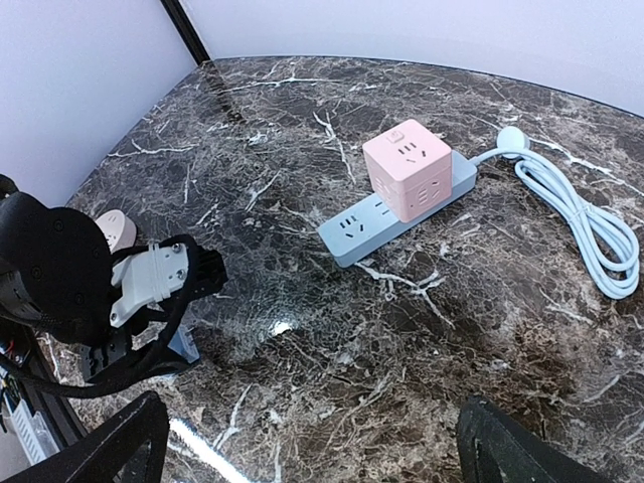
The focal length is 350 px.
Lateral offset direction of the pink cube socket at column 408, row 166 relative to the TCP: left or right?

right

Is the tool tip left of the light-blue power strip at column 392, row 216?

yep

Ignoring left-right and up-down, how far ahead of the fingers along the gripper's axis is the light-blue power strip at column 392, row 216? Round it.

24 centimetres

What vertical offset, in the gripper frame, lies between the pink cube socket at column 408, row 166 and the gripper's approach axis? Round it.

3 centimetres up

Tell me the distance from the camera to the pink cube socket at column 408, row 166. Round it.

27 centimetres

